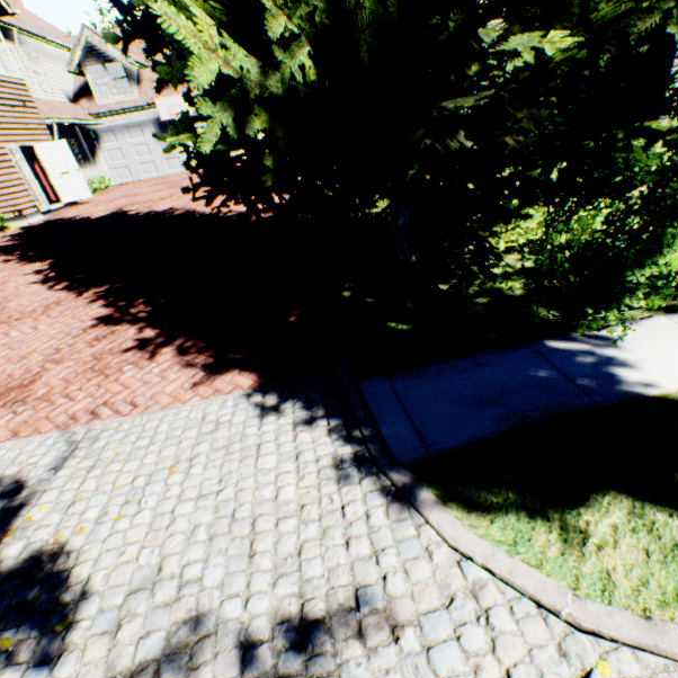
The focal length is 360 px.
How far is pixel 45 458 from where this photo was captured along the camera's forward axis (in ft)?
13.1

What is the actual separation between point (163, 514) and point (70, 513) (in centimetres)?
94

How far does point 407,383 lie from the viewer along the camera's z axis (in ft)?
13.1

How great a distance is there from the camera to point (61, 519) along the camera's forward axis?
3199mm

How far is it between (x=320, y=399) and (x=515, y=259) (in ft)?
13.5

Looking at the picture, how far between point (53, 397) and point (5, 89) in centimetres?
1550

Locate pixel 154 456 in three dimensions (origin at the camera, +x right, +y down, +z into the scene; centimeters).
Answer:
(-189, 121, 372)

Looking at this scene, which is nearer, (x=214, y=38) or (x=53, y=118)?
(x=214, y=38)

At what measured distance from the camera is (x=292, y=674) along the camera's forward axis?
80.4 inches

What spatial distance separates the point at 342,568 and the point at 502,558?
106 cm

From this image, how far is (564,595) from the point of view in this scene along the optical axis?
2101 mm

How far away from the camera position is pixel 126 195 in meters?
16.3

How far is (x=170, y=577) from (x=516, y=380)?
3516 millimetres

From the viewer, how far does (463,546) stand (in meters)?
2.42

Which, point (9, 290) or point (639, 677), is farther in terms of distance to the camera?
point (9, 290)

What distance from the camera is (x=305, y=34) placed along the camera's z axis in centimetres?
267

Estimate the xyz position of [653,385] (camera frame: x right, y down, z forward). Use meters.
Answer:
(2.97, 0.44, 3.37)

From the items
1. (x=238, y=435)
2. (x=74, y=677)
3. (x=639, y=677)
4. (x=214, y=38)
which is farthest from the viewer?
(x=238, y=435)

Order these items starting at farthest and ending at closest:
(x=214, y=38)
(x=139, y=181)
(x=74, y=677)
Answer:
(x=139, y=181) > (x=214, y=38) > (x=74, y=677)

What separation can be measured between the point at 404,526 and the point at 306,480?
916 millimetres

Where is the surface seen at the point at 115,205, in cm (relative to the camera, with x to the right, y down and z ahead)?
(-875, -522, 1423)

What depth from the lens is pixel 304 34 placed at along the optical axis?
265 cm

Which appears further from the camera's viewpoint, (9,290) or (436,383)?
(9,290)
